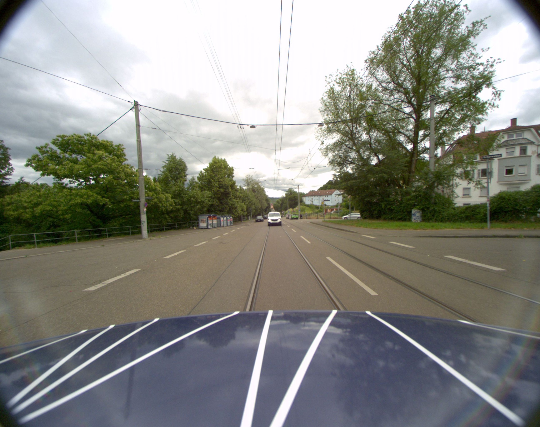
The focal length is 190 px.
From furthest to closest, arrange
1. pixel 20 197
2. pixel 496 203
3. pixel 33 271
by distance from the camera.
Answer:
pixel 20 197 > pixel 496 203 > pixel 33 271

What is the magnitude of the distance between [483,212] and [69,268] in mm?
22908

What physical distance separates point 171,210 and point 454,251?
25123 millimetres

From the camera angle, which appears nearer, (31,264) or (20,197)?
(31,264)

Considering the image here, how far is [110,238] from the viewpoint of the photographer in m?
17.7

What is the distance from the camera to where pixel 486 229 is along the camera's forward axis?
36.4 ft

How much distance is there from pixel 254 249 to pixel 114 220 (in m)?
22.9

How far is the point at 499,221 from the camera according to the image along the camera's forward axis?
12552 mm

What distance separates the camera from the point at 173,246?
11.4m

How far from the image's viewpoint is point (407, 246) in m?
8.61

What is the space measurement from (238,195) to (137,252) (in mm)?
30986

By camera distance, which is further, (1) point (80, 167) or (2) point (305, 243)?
(1) point (80, 167)

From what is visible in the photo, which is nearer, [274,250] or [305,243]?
[274,250]

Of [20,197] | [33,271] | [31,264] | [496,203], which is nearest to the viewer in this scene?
[33,271]

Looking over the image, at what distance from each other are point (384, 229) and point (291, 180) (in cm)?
2619

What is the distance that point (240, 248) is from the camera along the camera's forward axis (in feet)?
31.6

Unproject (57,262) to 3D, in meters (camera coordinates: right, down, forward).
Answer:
(-9.35, 2.05, 8.31)

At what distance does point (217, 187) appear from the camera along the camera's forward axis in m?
31.4

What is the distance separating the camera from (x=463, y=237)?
9747 millimetres

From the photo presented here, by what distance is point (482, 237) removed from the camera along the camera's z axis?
9611 mm

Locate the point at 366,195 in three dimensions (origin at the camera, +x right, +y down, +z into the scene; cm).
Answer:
(1009, -216, 2000)

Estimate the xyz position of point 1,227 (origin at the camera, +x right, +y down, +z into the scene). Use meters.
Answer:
(-22.63, 1.01, 15.92)

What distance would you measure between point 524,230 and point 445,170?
19.3ft
